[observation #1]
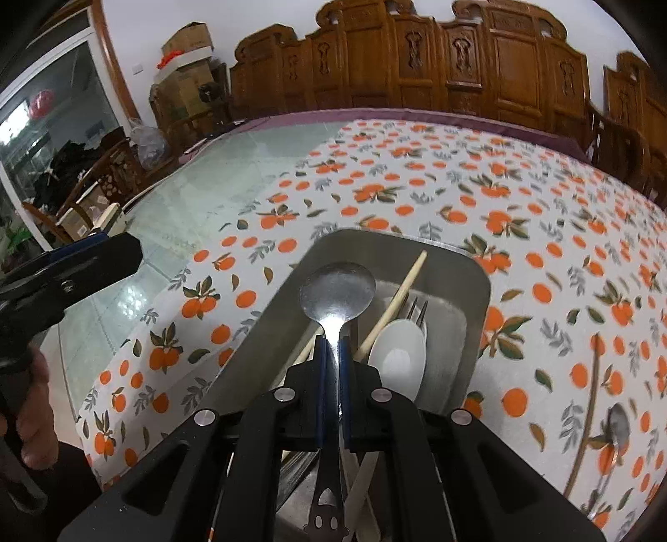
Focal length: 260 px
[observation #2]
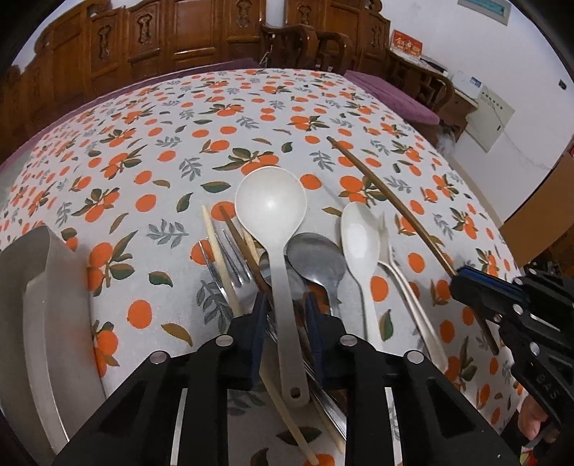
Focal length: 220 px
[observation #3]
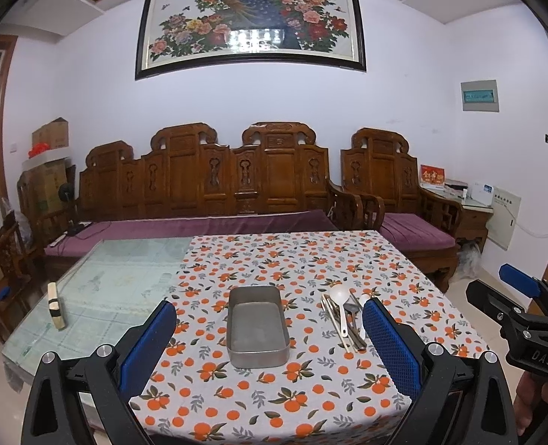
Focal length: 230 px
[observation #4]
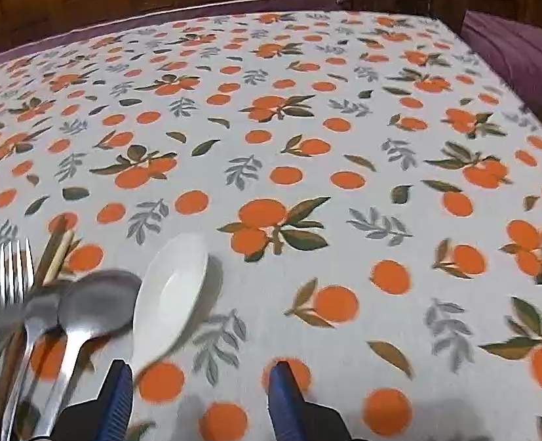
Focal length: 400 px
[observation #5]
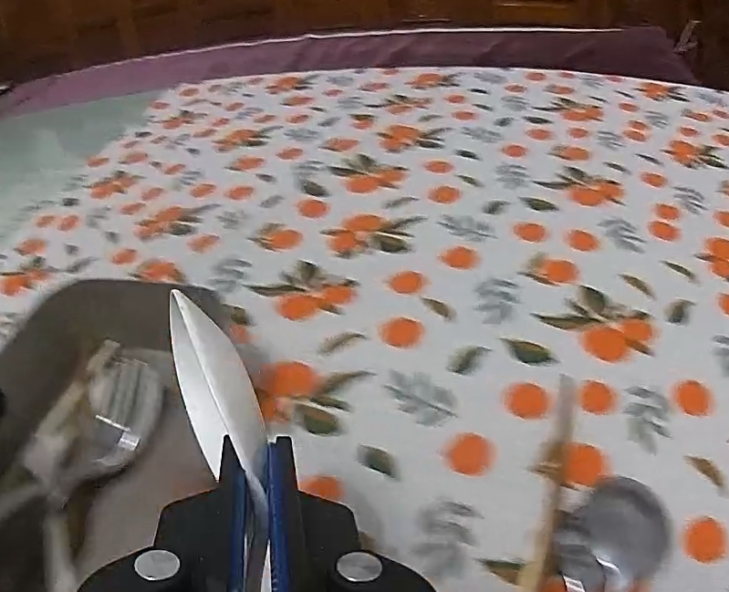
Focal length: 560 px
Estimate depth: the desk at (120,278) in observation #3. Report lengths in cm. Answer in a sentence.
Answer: Its depth is about 65.4 cm.
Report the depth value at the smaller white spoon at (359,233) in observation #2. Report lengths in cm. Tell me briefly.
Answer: 16.9 cm from the camera.
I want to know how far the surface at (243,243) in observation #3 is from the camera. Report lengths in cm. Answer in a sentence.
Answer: Its depth is about 91.5 cm.
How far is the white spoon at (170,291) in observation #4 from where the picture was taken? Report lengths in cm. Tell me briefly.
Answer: About 18.3 cm.
